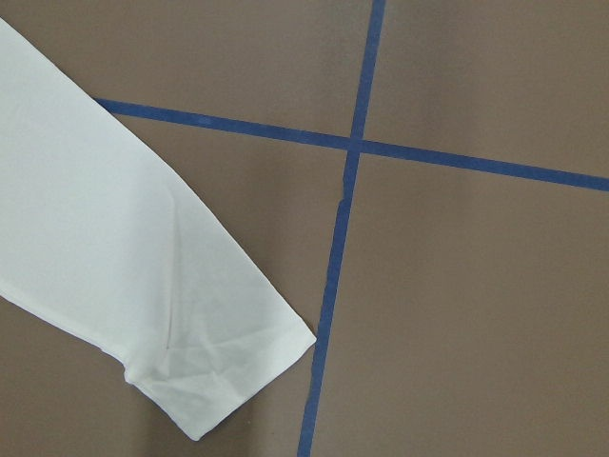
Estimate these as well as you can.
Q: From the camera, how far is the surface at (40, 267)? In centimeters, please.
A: It's about 34.9 centimeters away.
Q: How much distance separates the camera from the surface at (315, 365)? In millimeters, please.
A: 343 millimeters, roughly.
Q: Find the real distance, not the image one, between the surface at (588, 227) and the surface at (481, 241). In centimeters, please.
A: About 8.3 centimeters apart.
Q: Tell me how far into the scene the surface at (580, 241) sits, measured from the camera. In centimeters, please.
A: That's 33.9 centimeters.
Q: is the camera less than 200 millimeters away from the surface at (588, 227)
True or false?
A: False.
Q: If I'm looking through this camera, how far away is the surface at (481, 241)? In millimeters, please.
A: Somewhere near 341 millimeters.
